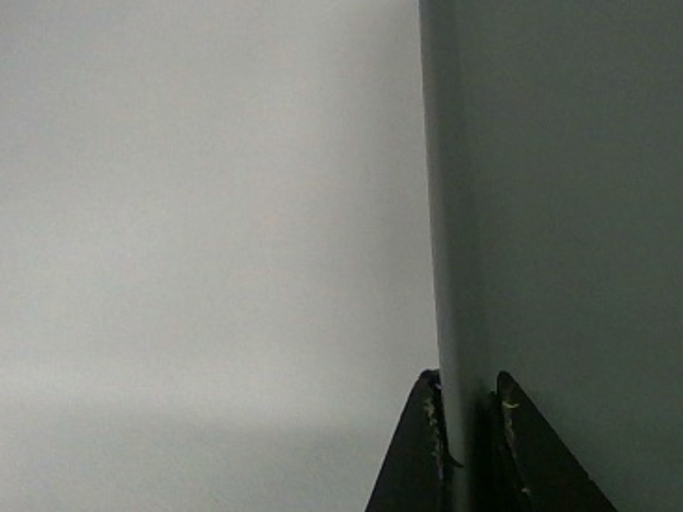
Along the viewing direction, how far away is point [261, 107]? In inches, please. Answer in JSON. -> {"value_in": 7.6}
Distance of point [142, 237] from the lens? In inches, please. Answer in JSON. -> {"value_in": 6.7}
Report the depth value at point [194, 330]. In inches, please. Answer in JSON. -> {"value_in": 6.1}
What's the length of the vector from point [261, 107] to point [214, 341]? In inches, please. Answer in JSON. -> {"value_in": 2.7}
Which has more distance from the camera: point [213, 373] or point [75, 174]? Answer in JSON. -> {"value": "point [75, 174]"}
